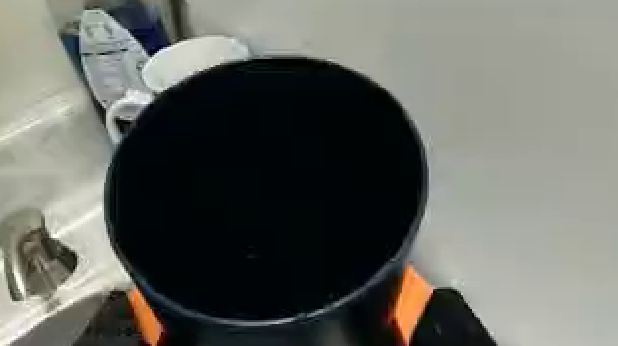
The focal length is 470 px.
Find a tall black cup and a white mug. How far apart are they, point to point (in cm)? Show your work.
Tall black cup: pixel (266, 187), depth: about 17.2 cm
White mug: pixel (187, 57), depth: about 39.5 cm
Offset in the image plane: about 13.0 cm
Depth offset = 39.5 - 17.2 = 22.3 cm
Total distance = sqrt(offset in the image plane^2 + depth offset^2) = sqrt(13.0^2 + 22.3^2) = 25.8 cm
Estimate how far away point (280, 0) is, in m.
0.333
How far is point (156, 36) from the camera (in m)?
0.408
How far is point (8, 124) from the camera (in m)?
0.438
